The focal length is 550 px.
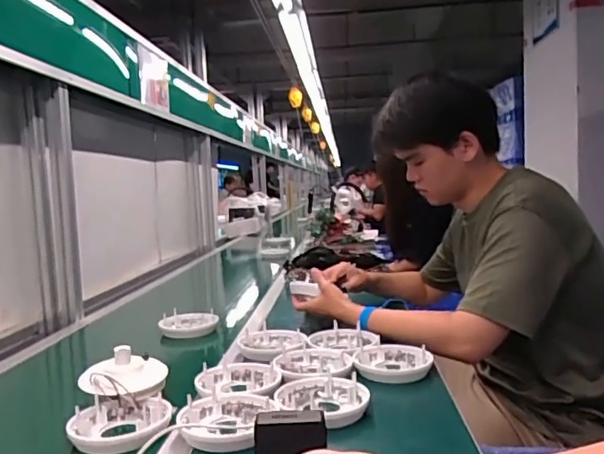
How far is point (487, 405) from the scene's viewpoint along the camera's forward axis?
1120 mm

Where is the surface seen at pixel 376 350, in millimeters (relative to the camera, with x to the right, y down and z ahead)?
(130, 214, 959)

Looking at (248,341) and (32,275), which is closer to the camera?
(248,341)

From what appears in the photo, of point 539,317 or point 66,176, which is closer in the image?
point 539,317

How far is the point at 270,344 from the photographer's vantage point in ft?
3.512

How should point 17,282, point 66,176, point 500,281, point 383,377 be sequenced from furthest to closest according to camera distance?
point 66,176, point 17,282, point 500,281, point 383,377

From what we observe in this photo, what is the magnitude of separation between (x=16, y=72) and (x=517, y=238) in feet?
3.604

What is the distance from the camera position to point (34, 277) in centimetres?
134.6

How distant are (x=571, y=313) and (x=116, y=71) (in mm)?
1979

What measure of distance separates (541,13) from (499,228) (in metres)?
1.989

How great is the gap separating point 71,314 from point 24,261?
0.188 metres

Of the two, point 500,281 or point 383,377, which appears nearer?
point 383,377

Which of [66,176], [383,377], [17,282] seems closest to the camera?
[383,377]

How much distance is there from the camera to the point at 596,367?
1011 millimetres

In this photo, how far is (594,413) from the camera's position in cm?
102.8

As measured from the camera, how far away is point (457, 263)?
1.291m

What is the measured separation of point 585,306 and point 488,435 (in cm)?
32.7

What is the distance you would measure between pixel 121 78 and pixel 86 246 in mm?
781

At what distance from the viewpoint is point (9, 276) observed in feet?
4.196

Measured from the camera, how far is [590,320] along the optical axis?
3.288 ft

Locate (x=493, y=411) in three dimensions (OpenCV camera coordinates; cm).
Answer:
(38.3, 37.0, 110.3)

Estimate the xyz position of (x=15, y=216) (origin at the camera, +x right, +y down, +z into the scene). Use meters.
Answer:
(-0.691, -0.025, 1.326)

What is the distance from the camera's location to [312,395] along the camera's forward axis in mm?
794
